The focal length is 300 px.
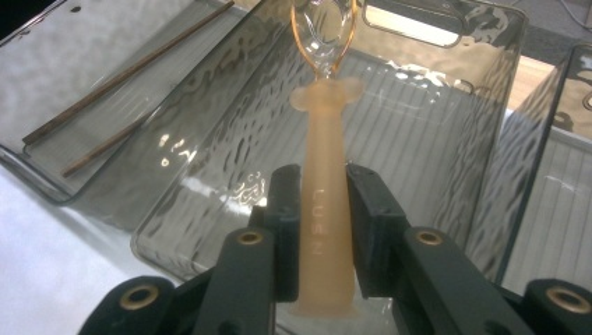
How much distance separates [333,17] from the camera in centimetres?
11.2

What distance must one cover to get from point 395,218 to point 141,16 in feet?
1.145

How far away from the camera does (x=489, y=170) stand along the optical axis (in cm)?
16.1

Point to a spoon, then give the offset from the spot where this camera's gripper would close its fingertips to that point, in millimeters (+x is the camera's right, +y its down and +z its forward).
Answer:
(327, 217), offset (-1, 4, -33)

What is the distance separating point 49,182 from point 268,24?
0.710 ft

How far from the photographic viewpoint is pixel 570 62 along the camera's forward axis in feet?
0.656

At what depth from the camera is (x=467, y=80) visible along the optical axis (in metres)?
0.272

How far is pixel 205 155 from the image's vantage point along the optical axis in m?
0.189

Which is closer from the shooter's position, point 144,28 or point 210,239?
point 210,239

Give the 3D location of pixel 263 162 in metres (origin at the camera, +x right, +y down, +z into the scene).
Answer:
(-0.026, -0.005, 0.255)

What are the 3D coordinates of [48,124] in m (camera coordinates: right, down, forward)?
(-0.227, -0.040, 0.277)

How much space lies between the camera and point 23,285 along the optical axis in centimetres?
22.4

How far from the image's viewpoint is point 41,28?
9.59 inches

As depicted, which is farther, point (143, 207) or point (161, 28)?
point (161, 28)

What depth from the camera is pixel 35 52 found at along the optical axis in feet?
0.813

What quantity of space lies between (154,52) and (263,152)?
169mm

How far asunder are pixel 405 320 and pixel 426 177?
0.194 meters

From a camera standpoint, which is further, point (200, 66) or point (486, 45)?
point (486, 45)
